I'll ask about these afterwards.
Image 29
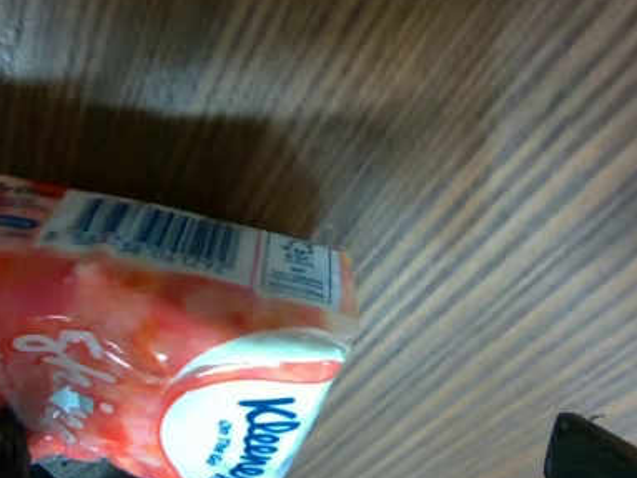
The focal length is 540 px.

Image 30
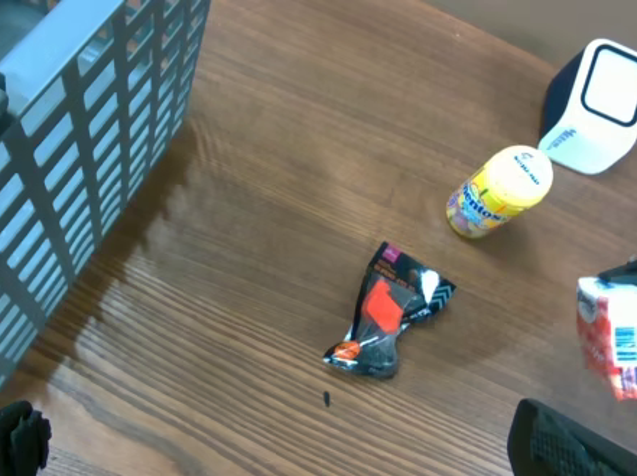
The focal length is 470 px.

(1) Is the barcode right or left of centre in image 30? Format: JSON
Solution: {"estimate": "right"}
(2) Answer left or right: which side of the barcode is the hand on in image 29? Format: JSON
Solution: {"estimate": "right"}
